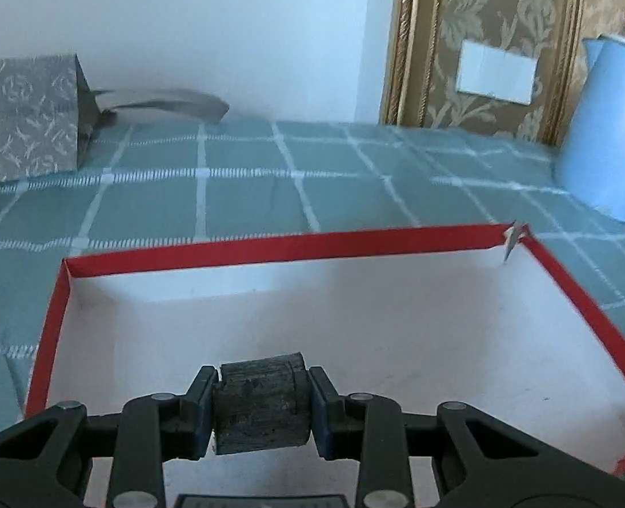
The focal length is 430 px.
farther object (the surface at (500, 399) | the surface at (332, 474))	The surface at (500, 399).
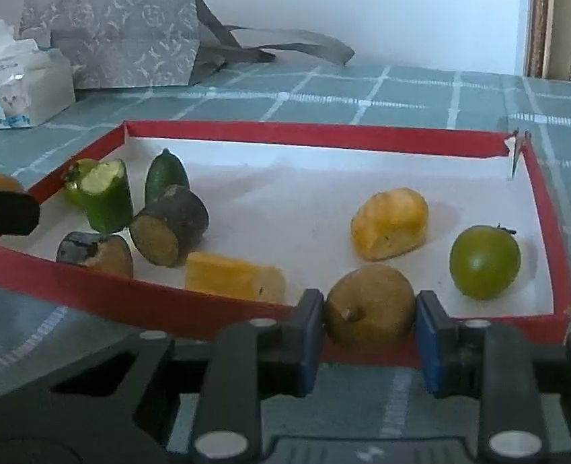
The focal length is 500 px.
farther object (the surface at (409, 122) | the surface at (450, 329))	The surface at (409, 122).
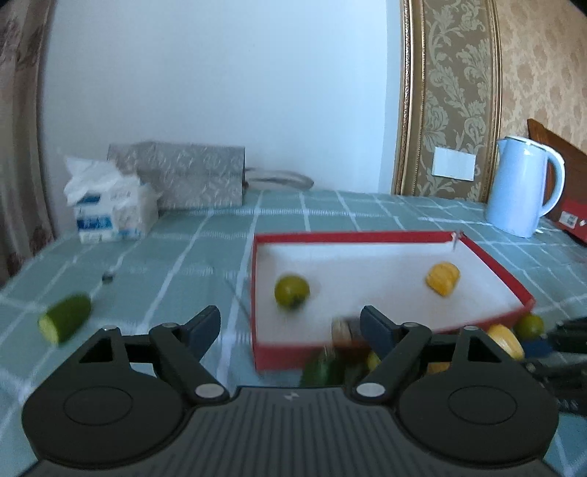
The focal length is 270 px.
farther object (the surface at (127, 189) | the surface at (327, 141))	The surface at (327, 141).
